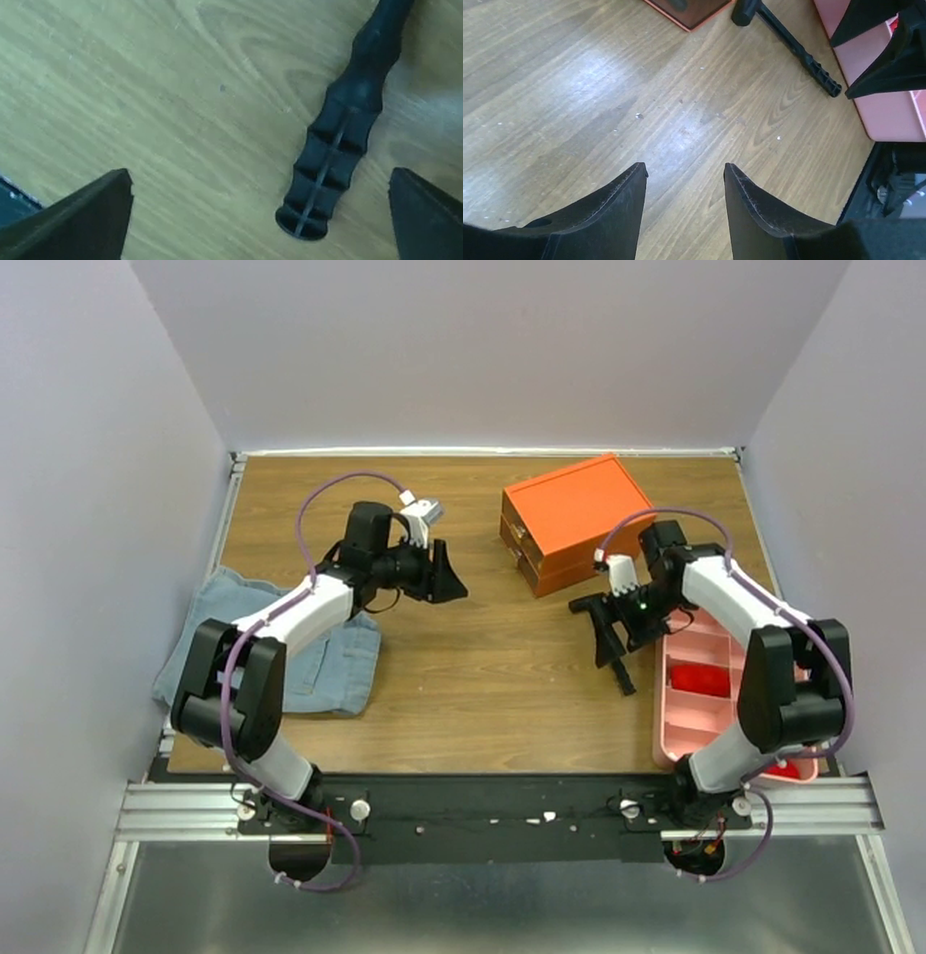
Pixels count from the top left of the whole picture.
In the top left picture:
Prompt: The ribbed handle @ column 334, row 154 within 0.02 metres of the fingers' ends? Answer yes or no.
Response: no

